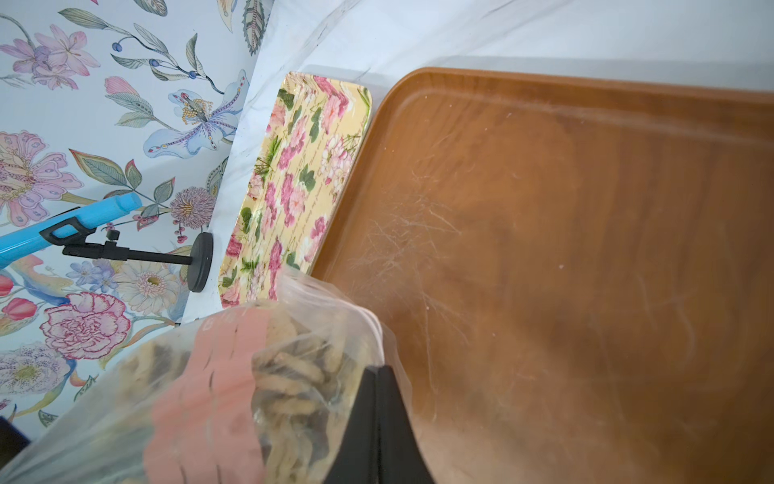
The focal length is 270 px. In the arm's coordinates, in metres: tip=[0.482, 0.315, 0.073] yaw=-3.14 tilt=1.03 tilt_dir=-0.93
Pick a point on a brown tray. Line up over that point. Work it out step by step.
Brown tray: at (552, 232)
Spot straight below the gripper: (457, 369)
Gap right in the picture ≈ 0.049 m
Gap up in the picture ≈ 0.054 m
Picture right, in the arm's axes = (cos(yaw), sin(yaw)) = (cos(-3.14), sin(-3.14)) = (-1.000, -0.002)
Picture up, in the arm's axes = (-sin(yaw), cos(yaw)) = (0.002, -1.000)
Move = gap right × picture right + gap up × picture up = 0.049 × (-1.000, -0.002) + 0.054 × (0.002, -1.000) = (-0.049, -0.054) m
Target = tip + move = (0.482, 0.315) + (-0.049, -0.054) = (0.433, 0.261) m
Length of the move = √((-0.049)² + (-0.054)²) = 0.073 m
Lined up already (within 0.02 m)? 0.073 ≥ 0.02, so no
